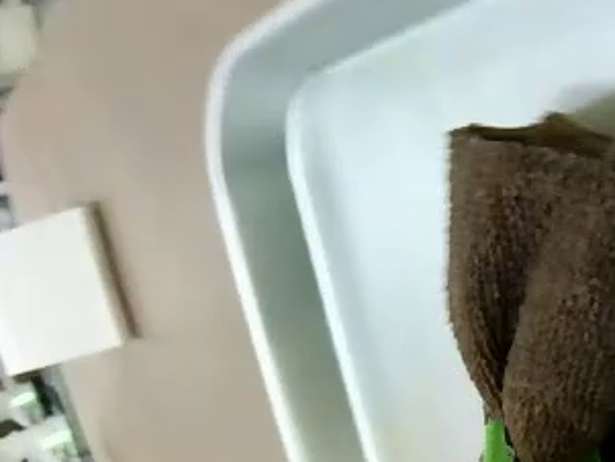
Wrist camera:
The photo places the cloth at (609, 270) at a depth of 4 in.
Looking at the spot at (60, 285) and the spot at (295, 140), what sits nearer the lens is the spot at (295, 140).
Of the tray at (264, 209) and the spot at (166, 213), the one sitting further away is the spot at (166, 213).
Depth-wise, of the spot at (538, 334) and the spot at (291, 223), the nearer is the spot at (538, 334).
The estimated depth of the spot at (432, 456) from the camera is 10 in.
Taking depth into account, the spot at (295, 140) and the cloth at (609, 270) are 7 in apart.
